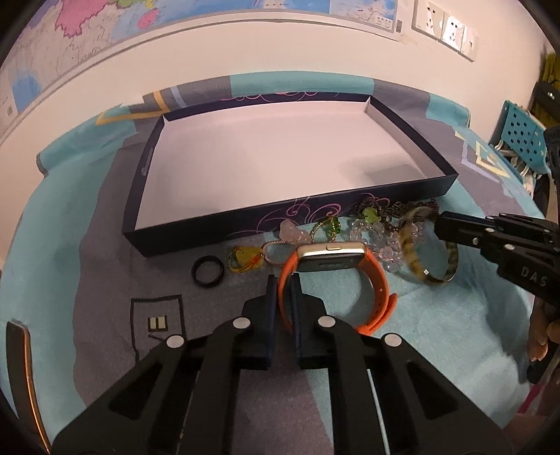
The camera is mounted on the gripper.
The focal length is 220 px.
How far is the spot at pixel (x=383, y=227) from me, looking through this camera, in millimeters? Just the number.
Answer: 147
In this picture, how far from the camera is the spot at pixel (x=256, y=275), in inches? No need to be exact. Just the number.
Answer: 5
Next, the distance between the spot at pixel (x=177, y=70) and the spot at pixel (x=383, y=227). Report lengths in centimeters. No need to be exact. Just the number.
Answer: 35
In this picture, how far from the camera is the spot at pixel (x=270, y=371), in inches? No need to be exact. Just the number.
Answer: 4
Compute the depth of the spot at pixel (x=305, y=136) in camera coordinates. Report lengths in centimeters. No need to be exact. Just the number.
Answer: 22
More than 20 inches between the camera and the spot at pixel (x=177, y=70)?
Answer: No
